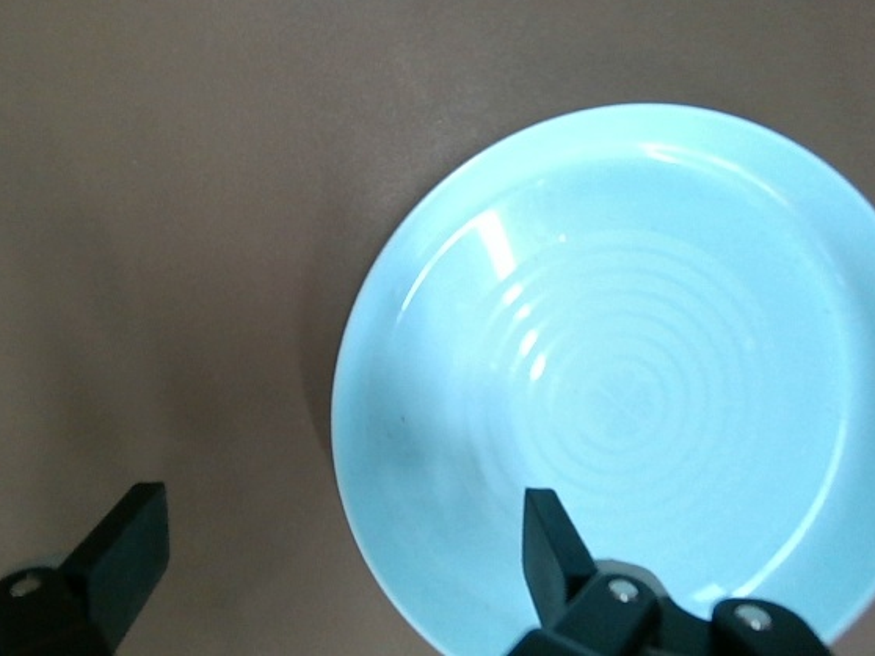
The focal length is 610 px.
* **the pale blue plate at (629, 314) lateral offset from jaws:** 0.09 m right
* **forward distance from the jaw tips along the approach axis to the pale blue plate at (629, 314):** 0.04 m
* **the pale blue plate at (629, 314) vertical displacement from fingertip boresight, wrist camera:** 0.05 m up
